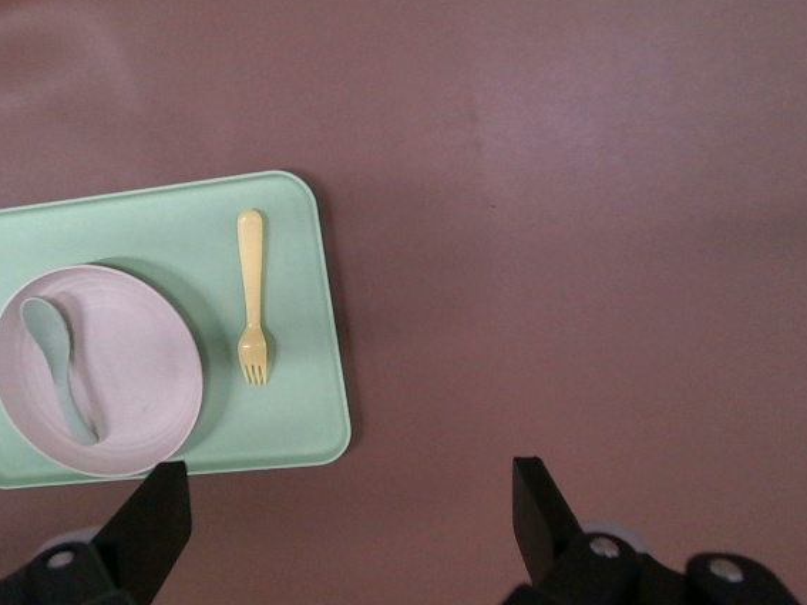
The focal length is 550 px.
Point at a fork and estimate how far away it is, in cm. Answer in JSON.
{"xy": [252, 345], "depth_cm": 49.0}
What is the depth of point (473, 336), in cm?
47.8
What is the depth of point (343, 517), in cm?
52.2
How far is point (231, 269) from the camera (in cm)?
48.4
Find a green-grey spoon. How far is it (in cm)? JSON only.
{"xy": [44, 321], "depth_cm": 50.1}
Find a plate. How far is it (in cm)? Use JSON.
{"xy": [135, 363], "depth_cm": 50.6}
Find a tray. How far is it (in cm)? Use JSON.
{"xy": [167, 235], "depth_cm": 48.3}
